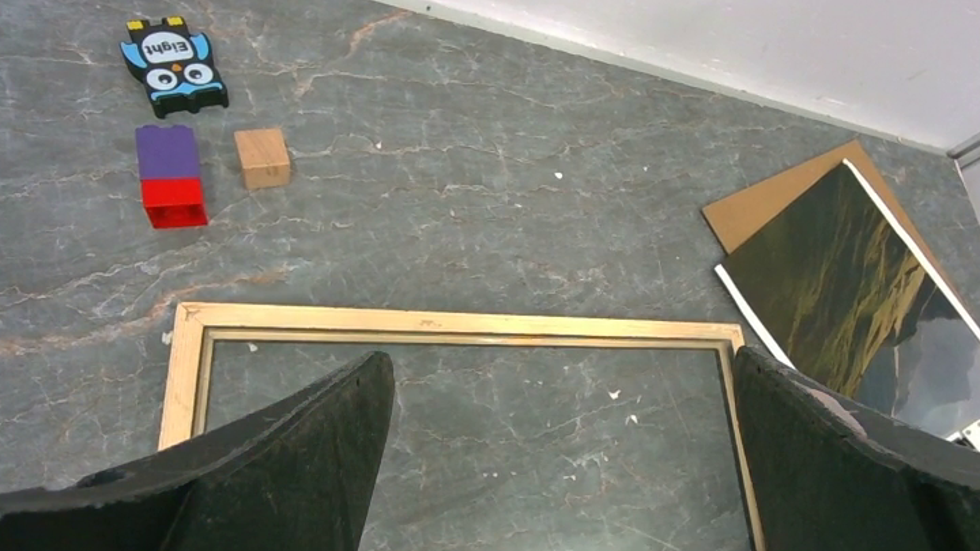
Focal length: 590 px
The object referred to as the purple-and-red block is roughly 0.065 metres long.
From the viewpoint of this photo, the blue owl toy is 0.409 metres away.
